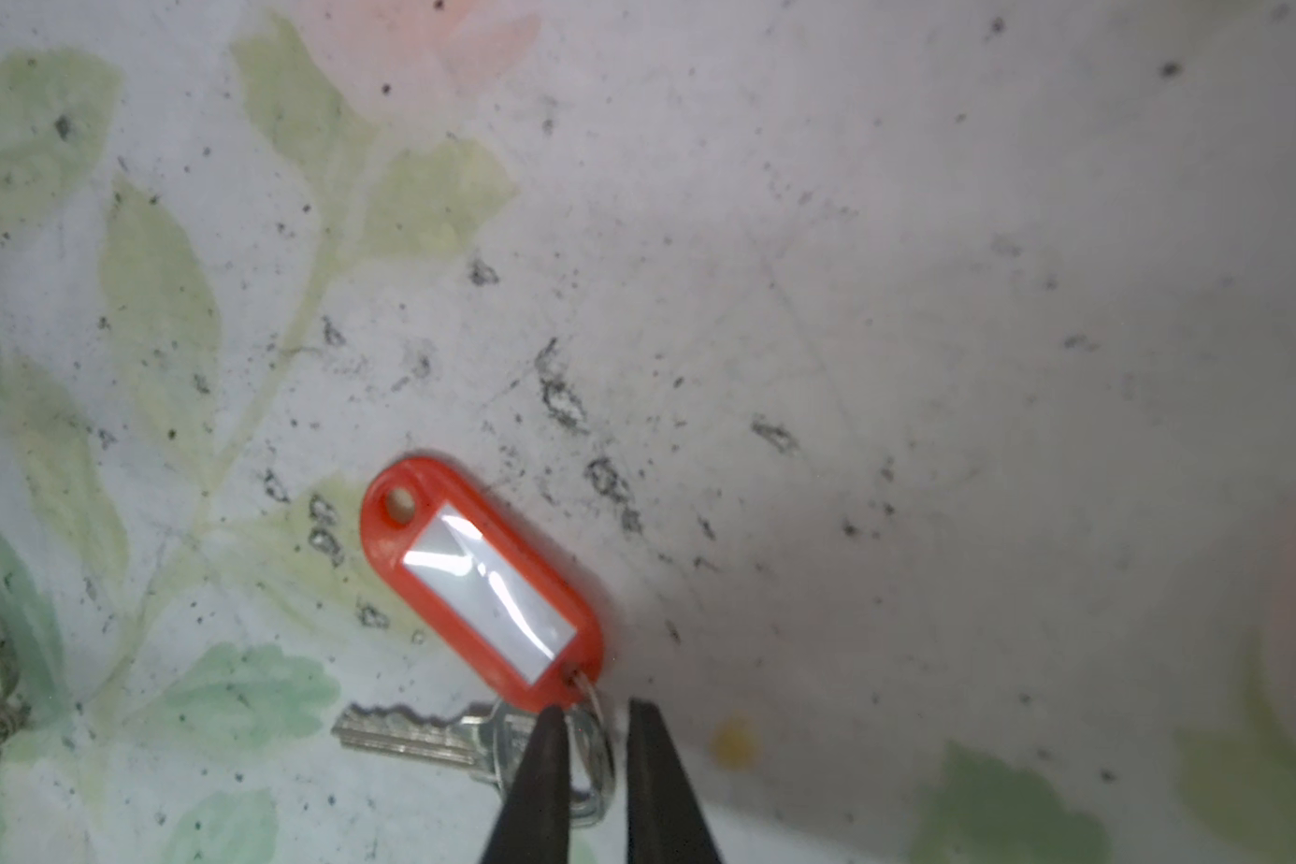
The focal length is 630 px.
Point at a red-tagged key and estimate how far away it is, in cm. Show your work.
Position in the image: (441, 548)
Edge pixels: (376, 479), (576, 685)
Size in the image = √((576 - 376)² + (685 - 479)²) = 287 px
Real size ≈ 4.7 cm
Depth = focal length × real size / size in the image = 630 × 4.7 / 287 = 10.3 cm
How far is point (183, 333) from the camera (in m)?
0.12
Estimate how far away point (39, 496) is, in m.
0.13
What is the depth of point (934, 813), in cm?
9.6
